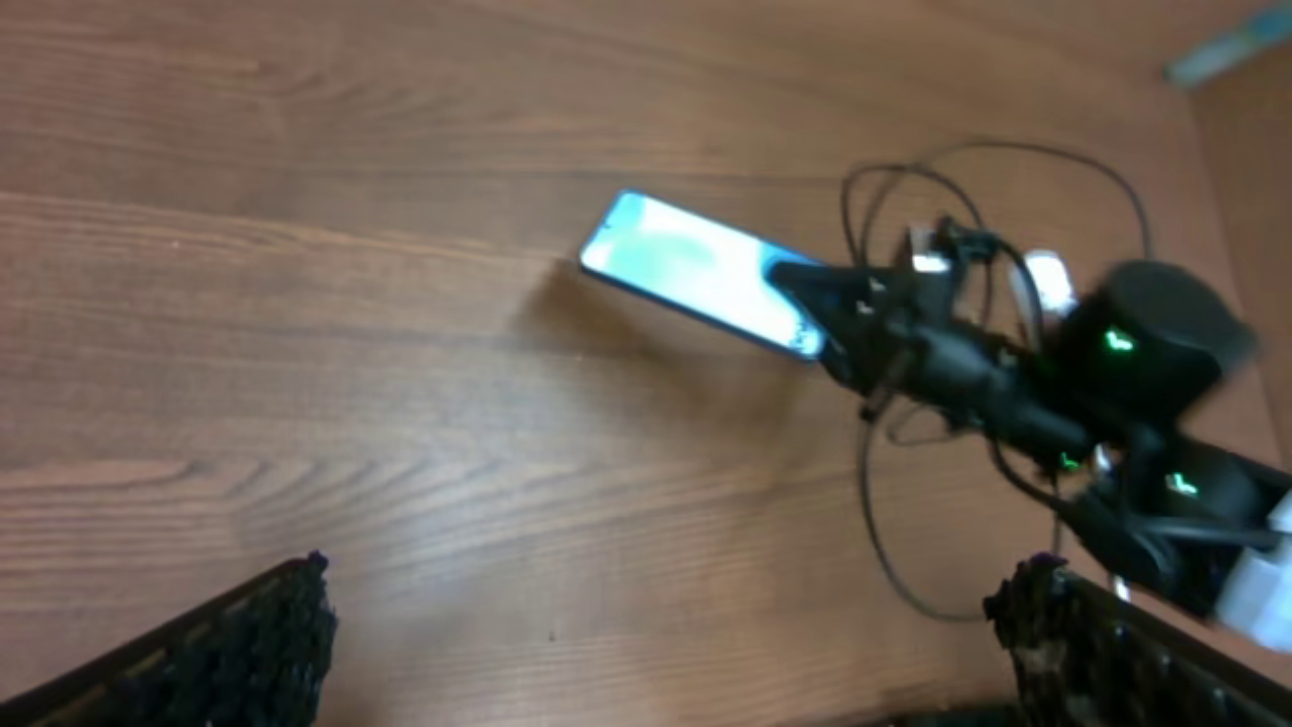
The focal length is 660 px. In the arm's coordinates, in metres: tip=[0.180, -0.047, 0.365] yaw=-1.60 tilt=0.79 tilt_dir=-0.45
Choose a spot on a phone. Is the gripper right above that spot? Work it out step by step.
Phone: pixel (693, 263)
Going straight down, the gripper lands at: (426, 545)
Gap right in the picture ≈ 0.137 m
Gap up in the picture ≈ 0.175 m
Picture right, in the arm's axes = (cos(yaw), sin(yaw)) = (cos(-1.60), sin(-1.60)) = (-0.029, -1.000)
Picture up, in the arm's axes = (-sin(yaw), cos(yaw)) = (1.000, -0.029)
Move = gap right × picture right + gap up × picture up = 0.137 × (-0.029, -1.000) + 0.175 × (1.000, -0.029) = (0.171, -0.142) m
Target = tip + move = (0.180, -0.047) + (0.171, -0.142) = (0.351, -0.189) m
Length of the move = √(0.171² + (-0.142)²) = 0.222 m
Lined up (within 0.02 m)? 0.222 ≥ 0.02, so no
